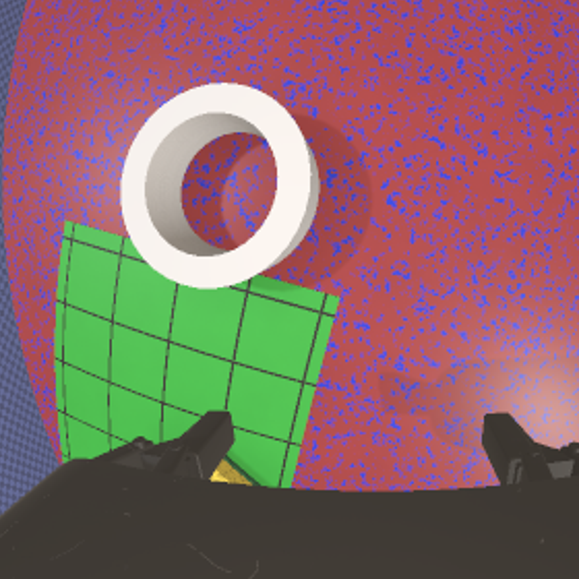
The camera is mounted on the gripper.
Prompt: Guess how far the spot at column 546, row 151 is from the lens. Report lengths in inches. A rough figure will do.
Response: 8 in.

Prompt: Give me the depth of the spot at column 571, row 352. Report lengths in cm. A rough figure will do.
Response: 22 cm.

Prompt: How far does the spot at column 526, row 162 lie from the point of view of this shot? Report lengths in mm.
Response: 210 mm.

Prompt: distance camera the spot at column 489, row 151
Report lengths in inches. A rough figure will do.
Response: 8 in.

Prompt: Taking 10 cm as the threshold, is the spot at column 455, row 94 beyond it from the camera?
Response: Yes.

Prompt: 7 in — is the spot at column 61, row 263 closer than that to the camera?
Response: No.

